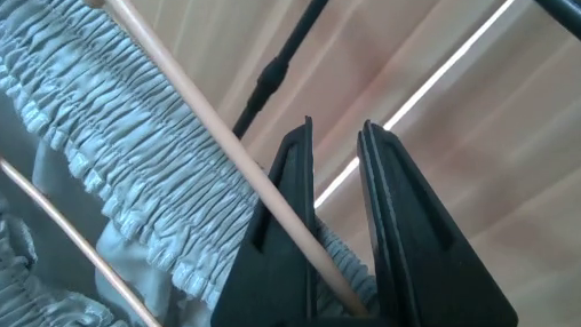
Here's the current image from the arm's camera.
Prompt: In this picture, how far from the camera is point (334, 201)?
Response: 87.0 centimetres.

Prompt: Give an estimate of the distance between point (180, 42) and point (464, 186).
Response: 84.8 centimetres.

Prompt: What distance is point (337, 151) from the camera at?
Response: 82.2 centimetres.

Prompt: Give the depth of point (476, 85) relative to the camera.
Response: 58.7 centimetres.

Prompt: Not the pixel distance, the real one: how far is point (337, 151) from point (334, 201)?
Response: 12.6 centimetres.

